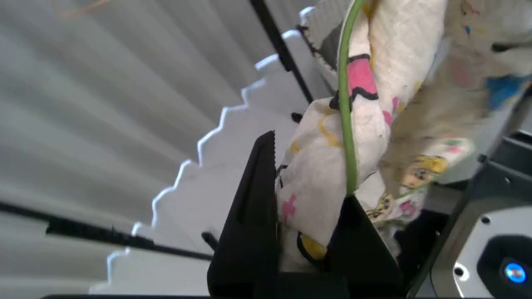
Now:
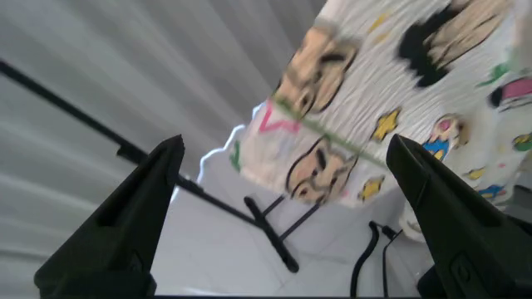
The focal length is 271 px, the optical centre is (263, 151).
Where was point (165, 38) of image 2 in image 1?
[90, 92]
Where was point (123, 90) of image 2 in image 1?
[52, 151]
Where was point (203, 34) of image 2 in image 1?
[130, 81]
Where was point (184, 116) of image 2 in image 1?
[125, 164]
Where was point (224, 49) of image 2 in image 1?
[155, 92]
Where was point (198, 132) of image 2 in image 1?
[144, 176]
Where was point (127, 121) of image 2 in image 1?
[62, 182]
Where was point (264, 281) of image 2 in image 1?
out of view
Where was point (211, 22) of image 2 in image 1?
[136, 68]
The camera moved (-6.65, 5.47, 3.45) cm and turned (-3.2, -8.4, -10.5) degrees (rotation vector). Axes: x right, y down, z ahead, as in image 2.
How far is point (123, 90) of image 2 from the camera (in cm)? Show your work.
Match in image 1: (52, 151)
Lens distortion: small
Without the rotation = (52, 151) rotated by (3.2, 8.4, 10.5) degrees = (113, 105)
Parallax in y = 105 − 90 = 15 px
Pixels from centre = 105 − 151 = -46 px
Depth = (focal length × move down − pixels from centre × move ahead) / parallax = (271 × 5.47 − (-46) × 3.45) / 15 = (1482.37 − (-158.7)) / 15 = 1641.07 / 15 = 109.4 cm
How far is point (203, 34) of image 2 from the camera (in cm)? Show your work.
Match in image 1: (130, 81)
Lens distortion: small
Without the rotation = (130, 81) rotated by (3.2, 8.4, 10.5) degrees = (190, 50)
Parallax in y = 50 − 34 = 16 px
Pixels from centre = 50 − 151 = -101 px
Depth = (focal length × move down − pixels from centre × move ahead) / parallax = (271 × 5.47 − (-101) × 3.45) / 16 = (1482.37 − (-348.45)) / 16 = 1830.82 / 16 = 114.4 cm
